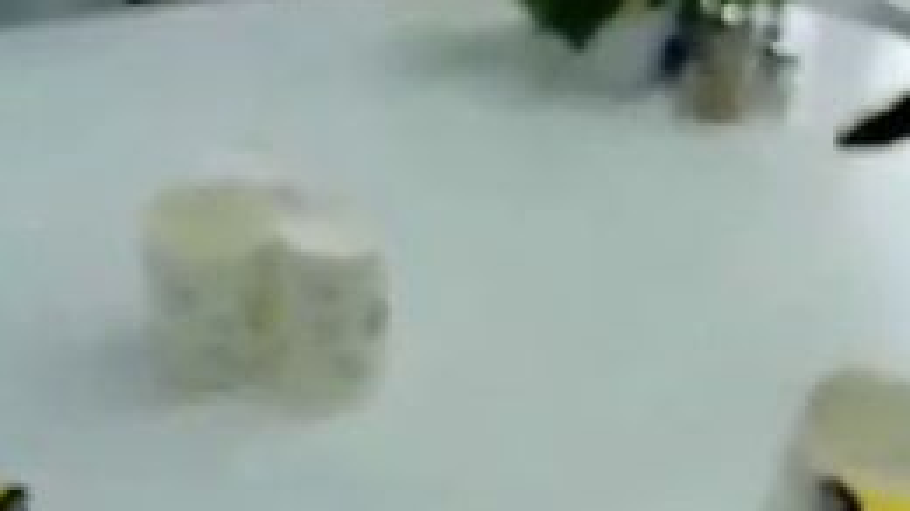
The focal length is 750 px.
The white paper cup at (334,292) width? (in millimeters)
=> 52
